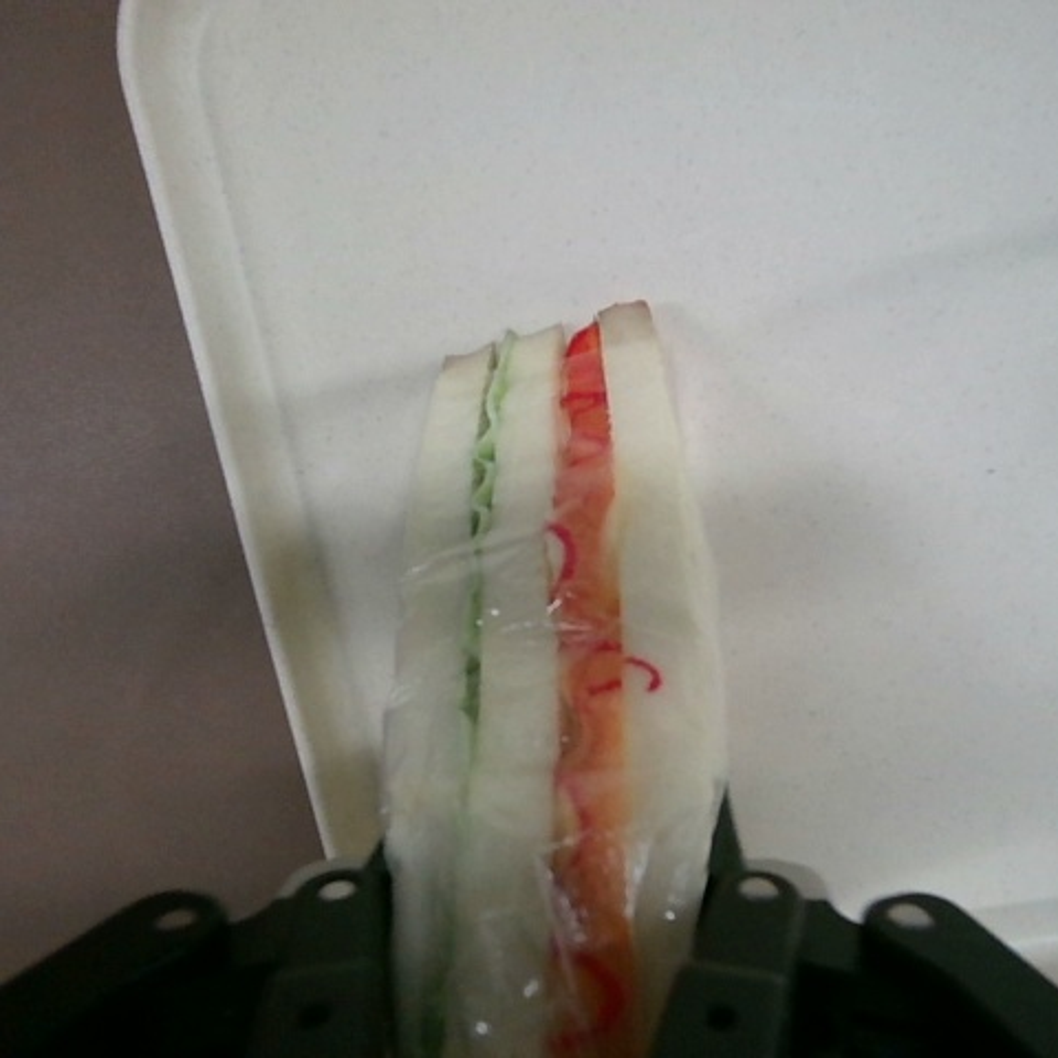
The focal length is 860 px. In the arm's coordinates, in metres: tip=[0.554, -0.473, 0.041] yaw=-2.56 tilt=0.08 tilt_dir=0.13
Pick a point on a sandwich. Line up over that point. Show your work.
Sandwich: at (556, 684)
Where the gripper would land: (575, 814)
Gap right in the picture ≈ 0.003 m
Gap up in the picture ≈ 0.036 m
Picture right, in the arm's axes = (cos(yaw), sin(yaw)) = (cos(-2.56), sin(-2.56)) = (-0.836, -0.549)
Picture up, in the arm's axes = (-sin(yaw), cos(yaw)) = (0.549, -0.836)
Move = gap right × picture right + gap up × picture up = 0.003 × (-0.836, -0.549) + 0.036 × (0.549, -0.836) = (0.017, -0.032) m
Target = tip + move = (0.554, -0.473) + (0.017, -0.032) = (0.571, -0.505) m
Length of the move = √(0.017² + (-0.032)²) = 0.036 m
Lined up before the move (within 0.02 m)? 0.036 ≥ 0.02, so no
